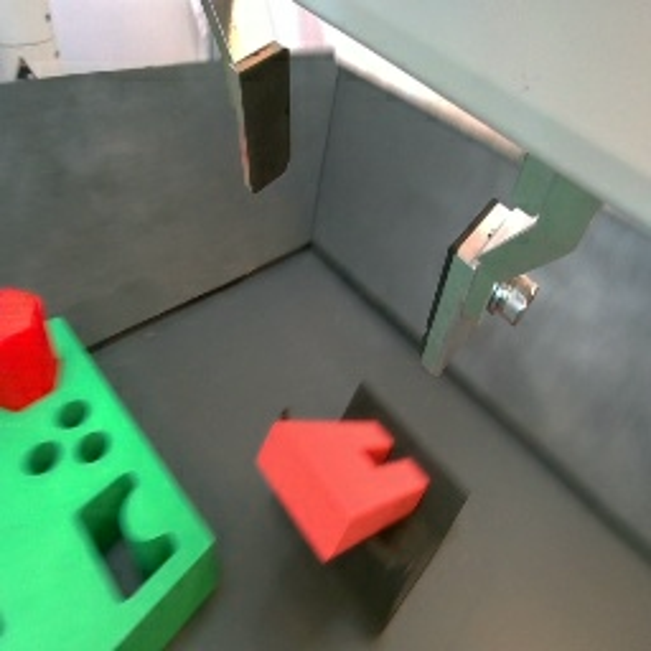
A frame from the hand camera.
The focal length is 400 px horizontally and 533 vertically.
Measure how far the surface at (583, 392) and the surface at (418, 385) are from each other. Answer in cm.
16.1cm
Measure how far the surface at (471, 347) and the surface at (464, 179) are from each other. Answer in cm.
16.2cm
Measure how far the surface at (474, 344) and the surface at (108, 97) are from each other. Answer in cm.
45.0cm
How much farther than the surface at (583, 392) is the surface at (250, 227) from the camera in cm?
12.4cm
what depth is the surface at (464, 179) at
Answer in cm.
49.3cm
